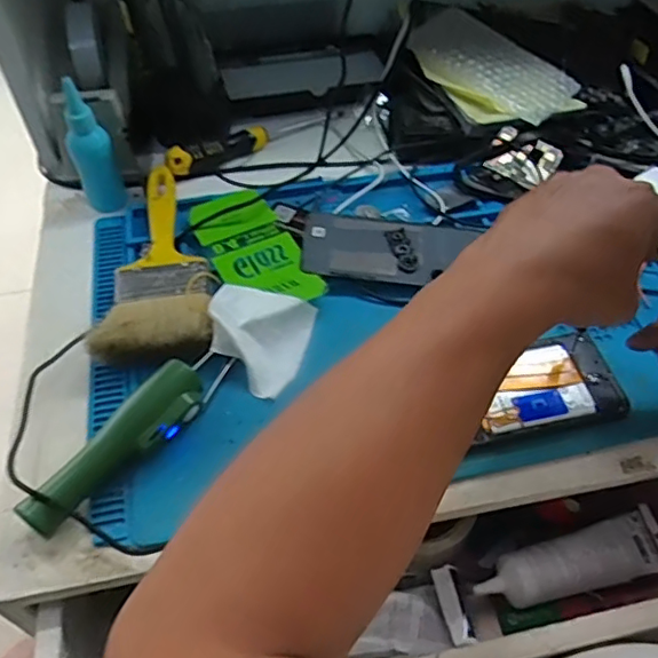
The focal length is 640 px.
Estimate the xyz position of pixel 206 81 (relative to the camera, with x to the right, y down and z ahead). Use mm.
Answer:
(-123, -249, 646)

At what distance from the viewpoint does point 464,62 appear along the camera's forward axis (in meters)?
0.651

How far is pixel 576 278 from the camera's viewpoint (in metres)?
0.311

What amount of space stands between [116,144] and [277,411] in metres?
0.295

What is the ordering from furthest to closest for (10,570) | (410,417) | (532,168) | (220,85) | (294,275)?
(220,85) > (532,168) > (294,275) > (10,570) > (410,417)

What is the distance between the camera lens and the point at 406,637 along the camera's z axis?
0.445 m

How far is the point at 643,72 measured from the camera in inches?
27.49

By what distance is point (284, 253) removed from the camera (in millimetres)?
543

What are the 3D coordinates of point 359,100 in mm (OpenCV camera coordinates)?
(35, -259, 717)

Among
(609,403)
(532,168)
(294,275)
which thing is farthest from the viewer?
(532,168)

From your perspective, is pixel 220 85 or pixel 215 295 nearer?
pixel 215 295

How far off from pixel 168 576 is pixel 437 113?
52.4 centimetres

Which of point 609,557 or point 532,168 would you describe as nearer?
point 609,557

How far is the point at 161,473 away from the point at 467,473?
0.206 meters

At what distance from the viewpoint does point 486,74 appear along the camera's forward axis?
2.107ft

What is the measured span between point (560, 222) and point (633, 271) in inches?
2.06

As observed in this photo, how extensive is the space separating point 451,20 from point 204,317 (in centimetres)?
44.7

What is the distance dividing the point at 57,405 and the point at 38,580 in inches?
4.75

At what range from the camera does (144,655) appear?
0.791ft

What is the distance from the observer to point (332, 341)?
1.663ft

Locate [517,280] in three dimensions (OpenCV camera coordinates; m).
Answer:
(0.092, -0.024, 0.308)

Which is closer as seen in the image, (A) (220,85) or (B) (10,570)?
(B) (10,570)

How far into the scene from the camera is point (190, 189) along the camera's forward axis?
60.8 centimetres
